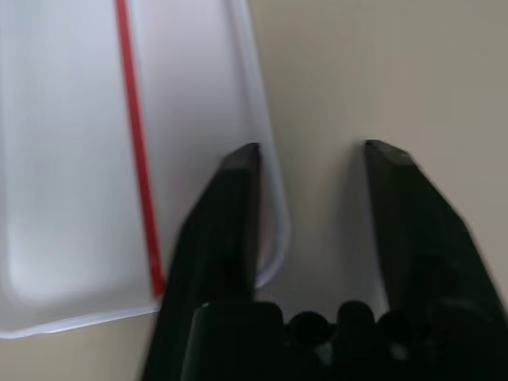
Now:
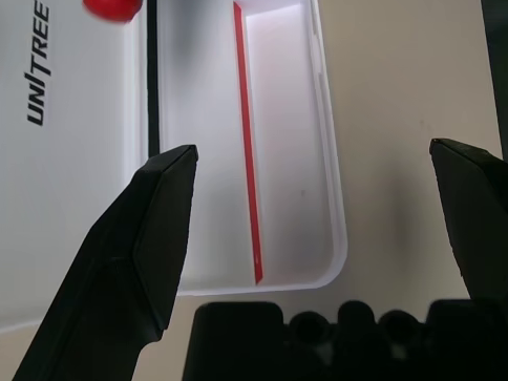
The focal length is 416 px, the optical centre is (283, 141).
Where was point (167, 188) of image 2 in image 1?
on the gripper
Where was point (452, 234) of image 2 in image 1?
on the gripper
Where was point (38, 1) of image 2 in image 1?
out of view
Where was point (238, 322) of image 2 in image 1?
on the gripper
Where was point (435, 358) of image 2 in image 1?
on the gripper
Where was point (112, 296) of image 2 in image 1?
on the gripper
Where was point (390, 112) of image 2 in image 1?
out of view
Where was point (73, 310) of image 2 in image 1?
on the gripper
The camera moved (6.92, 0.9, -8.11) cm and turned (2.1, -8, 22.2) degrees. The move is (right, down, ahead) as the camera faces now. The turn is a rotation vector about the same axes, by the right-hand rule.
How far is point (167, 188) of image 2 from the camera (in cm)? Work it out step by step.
Match in image 1: it moves with the camera, so can't triangulate
Estimated depth ≈ 9.9 cm
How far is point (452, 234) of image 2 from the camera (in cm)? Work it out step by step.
Match in image 1: it moves with the camera, so can't triangulate
Estimated depth ≈ 10.7 cm
